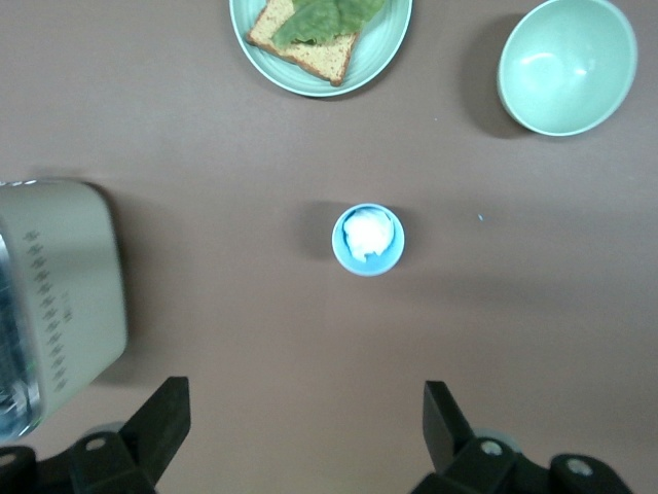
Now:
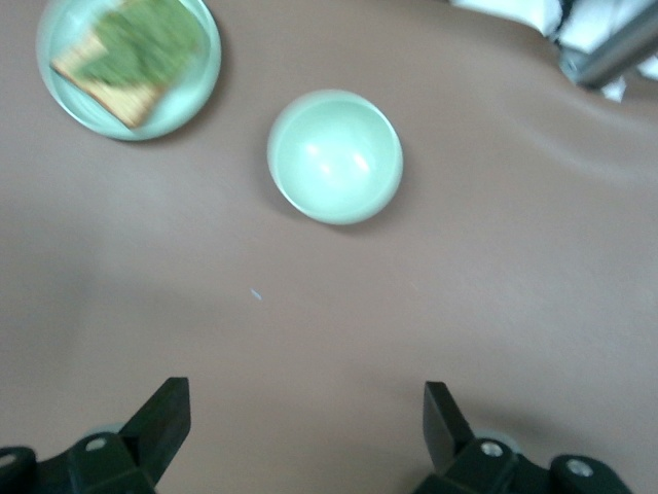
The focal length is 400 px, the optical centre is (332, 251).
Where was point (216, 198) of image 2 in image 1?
[426, 134]
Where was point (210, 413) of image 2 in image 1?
[454, 324]
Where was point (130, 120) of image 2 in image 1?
[335, 76]
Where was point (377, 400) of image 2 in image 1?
[603, 286]
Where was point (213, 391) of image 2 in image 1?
[454, 307]
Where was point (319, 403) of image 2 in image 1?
[549, 299]
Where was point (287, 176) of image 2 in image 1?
[509, 97]
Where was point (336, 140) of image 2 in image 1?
[545, 46]
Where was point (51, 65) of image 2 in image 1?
[245, 36]
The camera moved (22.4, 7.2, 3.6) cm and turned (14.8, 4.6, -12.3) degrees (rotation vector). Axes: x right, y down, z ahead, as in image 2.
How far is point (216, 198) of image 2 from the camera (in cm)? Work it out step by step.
Same point in image 1: (426, 134)
Lens distortion: small
Corrected for the turn = (426, 134) rotated by (-14.8, -4.6, 12.3) degrees = (401, 259)
Shift in x = 401 - 216 = 185 px
Pixels from centre = 401 - 332 = 69 px
Depth = (focal length * move right - pixels from centre * move ahead) / shift = (400 * 22.4 - 69 * 3.6) / 185 = (8960 - 248.4) / 185 = 8711.6 / 185 = 47.1 cm
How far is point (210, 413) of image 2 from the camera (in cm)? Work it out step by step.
Same point in image 1: (454, 324)
Lens distortion: small
Corrected for the turn = (454, 324) rotated by (-14.8, -4.6, 12.3) degrees = (398, 459)
Shift in x = 398 - 210 = 188 px
Pixels from centre = 398 - 332 = 66 px
Depth = (focal length * move right - pixels from centre * move ahead) / shift = (400 * 22.4 - 66 * 3.6) / 188 = (8960 - 237.6) / 188 = 8722.4 / 188 = 46.4 cm
